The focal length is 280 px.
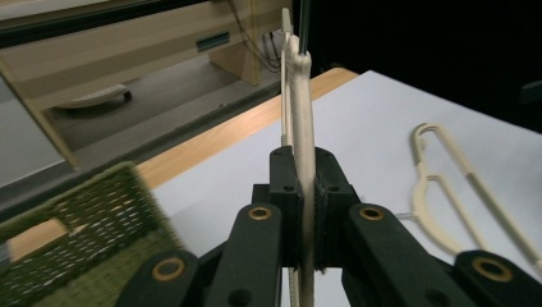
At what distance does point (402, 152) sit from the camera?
1.622 feet

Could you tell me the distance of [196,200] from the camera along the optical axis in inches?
16.91

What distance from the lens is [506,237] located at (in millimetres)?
368

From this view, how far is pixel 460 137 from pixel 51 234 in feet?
2.306

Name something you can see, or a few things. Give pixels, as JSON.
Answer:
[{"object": "hanger", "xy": [301, 96]}]

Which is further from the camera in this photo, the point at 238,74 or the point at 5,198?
the point at 238,74

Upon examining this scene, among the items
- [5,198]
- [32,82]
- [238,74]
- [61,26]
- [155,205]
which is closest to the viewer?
[155,205]

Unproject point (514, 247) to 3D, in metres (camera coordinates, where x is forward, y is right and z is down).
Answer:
(0.357, 0.315, 0.122)

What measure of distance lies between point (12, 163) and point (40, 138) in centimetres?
14.3

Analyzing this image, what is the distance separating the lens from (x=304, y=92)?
87 mm

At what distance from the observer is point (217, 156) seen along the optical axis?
1.642 ft

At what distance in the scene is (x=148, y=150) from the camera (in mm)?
1429

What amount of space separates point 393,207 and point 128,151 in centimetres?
137.3

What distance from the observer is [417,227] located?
15.15 inches

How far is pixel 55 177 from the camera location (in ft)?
4.259

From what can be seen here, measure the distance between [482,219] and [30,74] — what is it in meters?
1.479

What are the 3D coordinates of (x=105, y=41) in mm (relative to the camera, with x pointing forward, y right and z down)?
(1191, -718, -485)

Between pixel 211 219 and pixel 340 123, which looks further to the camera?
pixel 340 123
